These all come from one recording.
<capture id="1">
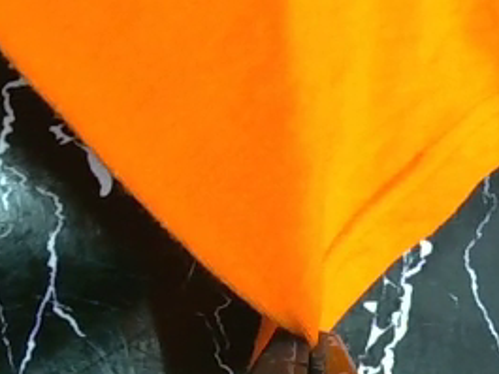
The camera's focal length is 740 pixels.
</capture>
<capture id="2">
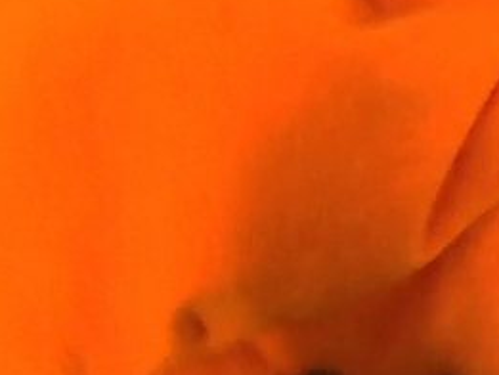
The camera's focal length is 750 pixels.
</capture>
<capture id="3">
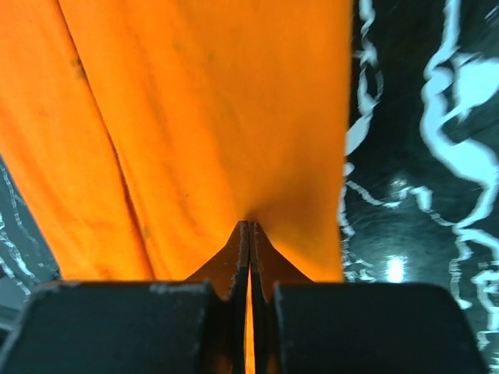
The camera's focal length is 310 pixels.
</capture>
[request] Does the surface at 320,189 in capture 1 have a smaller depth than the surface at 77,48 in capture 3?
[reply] no
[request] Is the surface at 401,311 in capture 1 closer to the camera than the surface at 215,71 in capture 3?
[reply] no
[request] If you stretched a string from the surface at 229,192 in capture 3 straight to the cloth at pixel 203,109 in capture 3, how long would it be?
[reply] 0.041 m
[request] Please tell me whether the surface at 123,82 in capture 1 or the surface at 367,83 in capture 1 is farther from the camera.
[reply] the surface at 367,83 in capture 1
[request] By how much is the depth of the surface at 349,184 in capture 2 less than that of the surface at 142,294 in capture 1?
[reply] 0.057 m
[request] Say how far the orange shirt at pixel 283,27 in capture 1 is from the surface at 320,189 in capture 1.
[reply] 0.041 m
